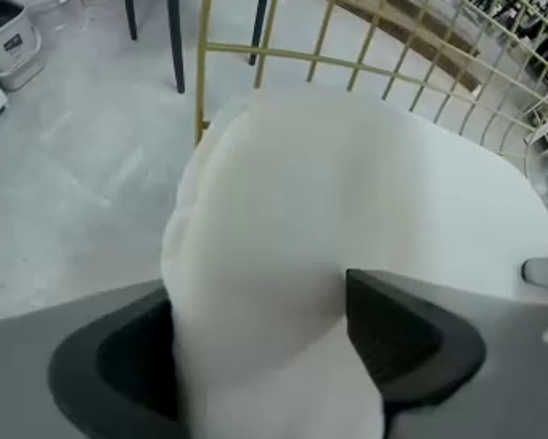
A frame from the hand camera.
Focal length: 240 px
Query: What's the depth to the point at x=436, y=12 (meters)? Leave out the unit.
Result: 1.21
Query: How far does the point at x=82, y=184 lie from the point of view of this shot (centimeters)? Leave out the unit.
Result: 50
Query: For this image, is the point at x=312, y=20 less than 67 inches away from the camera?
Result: yes
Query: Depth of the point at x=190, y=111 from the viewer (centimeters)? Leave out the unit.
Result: 63
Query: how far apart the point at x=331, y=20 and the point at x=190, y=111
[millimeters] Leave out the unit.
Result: 1050
